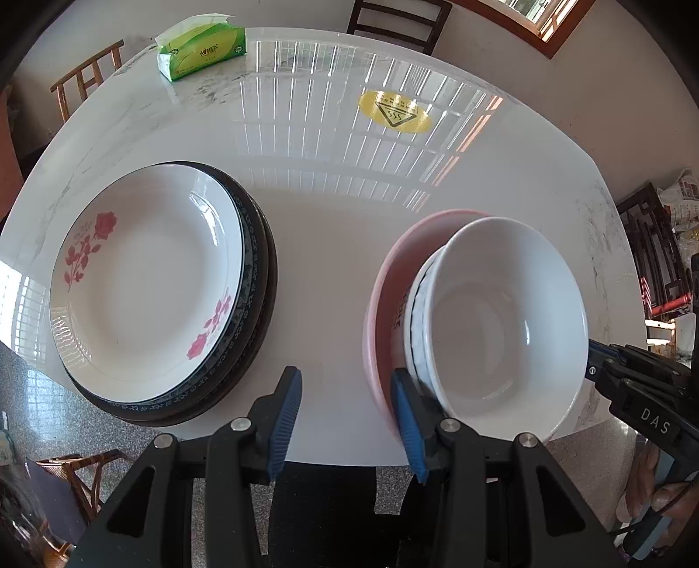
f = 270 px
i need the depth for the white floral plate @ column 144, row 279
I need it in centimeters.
15.7 centimeters
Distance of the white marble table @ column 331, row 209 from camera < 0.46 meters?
yes
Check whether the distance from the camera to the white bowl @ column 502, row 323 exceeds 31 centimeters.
no
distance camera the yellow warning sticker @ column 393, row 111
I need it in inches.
10.8 inches
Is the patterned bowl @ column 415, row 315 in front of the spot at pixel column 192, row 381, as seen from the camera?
yes
